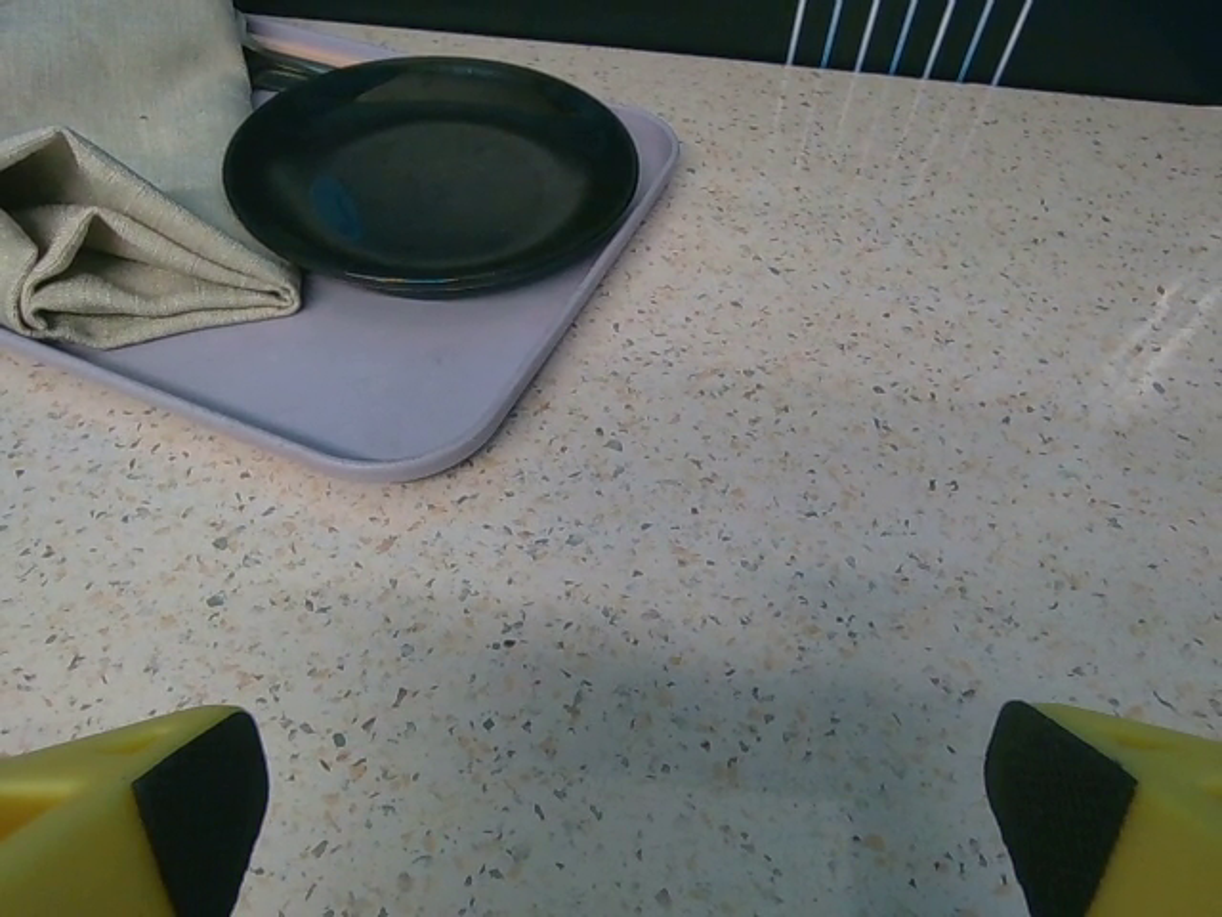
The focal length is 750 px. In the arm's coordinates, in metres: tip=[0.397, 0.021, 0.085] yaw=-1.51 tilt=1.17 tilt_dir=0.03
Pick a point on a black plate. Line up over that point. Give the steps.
Black plate: pixel (430, 169)
Spot straight below the gripper: (600, 880)
Gap right in the picture ≈ -0.068 m
Gap up in the picture ≈ 0.238 m
Picture right, in the arm's axes = (cos(yaw), sin(yaw)) = (cos(-1.51), sin(-1.51)) = (0.061, -0.998)
Picture up, in the arm's axes = (-sin(yaw), cos(yaw)) = (0.998, 0.061)
Move = gap right × picture right + gap up × picture up = -0.068 × (0.061, -0.998) + 0.238 × (0.998, 0.061) = (0.233, 0.082) m
Goal = tip + move = (0.397, 0.021) + (0.233, 0.082) = (0.630, 0.103) m
Length of the move = √(0.233² + 0.082²) = 0.247 m
Lined up before moving (within 0.02 m)? 0.247 ≥ 0.02, so no
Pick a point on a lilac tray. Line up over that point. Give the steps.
Lilac tray: pixel (403, 373)
Spot straight below the gripper: (600, 880)
Gap right in the picture ≈ -0.062 m
Gap up in the picture ≈ 0.138 m
Picture right, in the arm's axes = (cos(yaw), sin(yaw)) = (cos(-1.51), sin(-1.51)) = (0.061, -0.998)
Picture up, in the arm's axes = (-sin(yaw), cos(yaw)) = (0.998, 0.061)
Move = gap right × picture right + gap up × picture up = -0.062 × (0.061, -0.998) + 0.138 × (0.998, 0.061) = (0.134, 0.070) m
Goal = tip + move = (0.397, 0.021) + (0.134, 0.070) = (0.531, 0.091) m
Length of the move = √(0.134² + 0.070²) = 0.151 m
Lined up before moving (within 0.02 m)? 0.151 ≥ 0.02, so no
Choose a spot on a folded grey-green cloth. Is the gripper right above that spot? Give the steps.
Folded grey-green cloth: pixel (115, 247)
Spot straight below the gripper: (600, 880)
Gap right in the picture ≈ -0.147 m
Gap up in the picture ≈ 0.161 m
Picture right, in the arm's axes = (cos(yaw), sin(yaw)) = (cos(-1.51), sin(-1.51)) = (0.061, -0.998)
Picture up, in the arm's axes = (-sin(yaw), cos(yaw)) = (0.998, 0.061)
Move = gap right × picture right + gap up × picture up = -0.147 × (0.061, -0.998) + 0.161 × (0.998, 0.061) = (0.152, 0.157) m
Goal = tip + move = (0.397, 0.021) + (0.152, 0.157) = (0.549, 0.178) m
Length of the move = √(0.152² + 0.157²) = 0.219 m
Lined up (within 0.02 m)? 0.219 ≥ 0.02, so no
